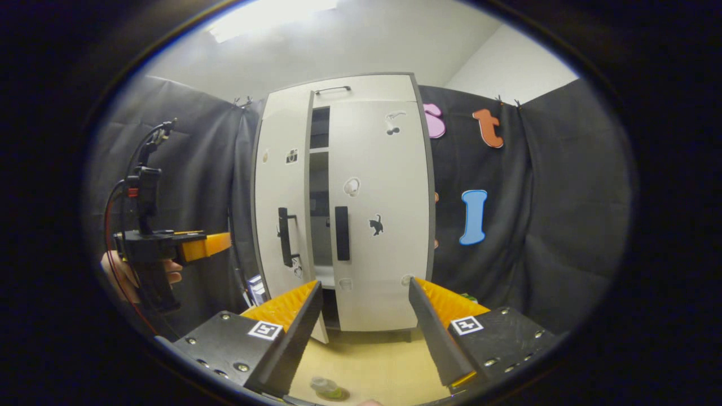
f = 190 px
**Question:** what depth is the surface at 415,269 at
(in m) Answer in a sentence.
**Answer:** The surface at 415,269 appears at a camera distance of 0.427 m.

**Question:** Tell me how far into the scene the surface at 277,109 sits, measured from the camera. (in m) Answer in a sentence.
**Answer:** The estimated depth of the surface at 277,109 from the camera is 0.492 m.

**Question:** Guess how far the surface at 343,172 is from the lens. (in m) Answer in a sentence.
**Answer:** The camera sees the surface at 343,172 at a depth of 0.440 m.

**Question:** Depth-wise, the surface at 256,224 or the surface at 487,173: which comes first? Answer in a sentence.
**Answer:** Of the surface at 256,224 and the surface at 487,173, the camera is closer to the surface at 256,224.

